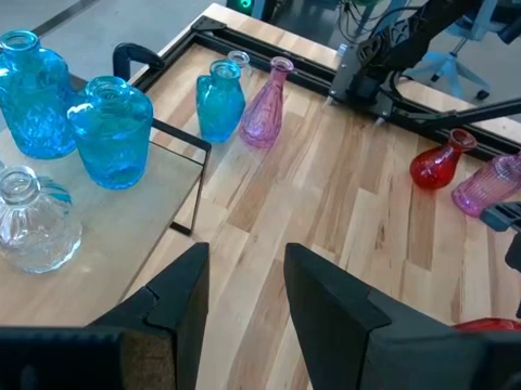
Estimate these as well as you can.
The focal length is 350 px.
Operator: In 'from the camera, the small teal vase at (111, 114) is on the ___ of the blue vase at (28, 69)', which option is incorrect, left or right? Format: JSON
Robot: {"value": "left"}
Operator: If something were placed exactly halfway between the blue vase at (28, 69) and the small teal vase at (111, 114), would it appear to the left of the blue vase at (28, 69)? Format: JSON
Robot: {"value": "no"}
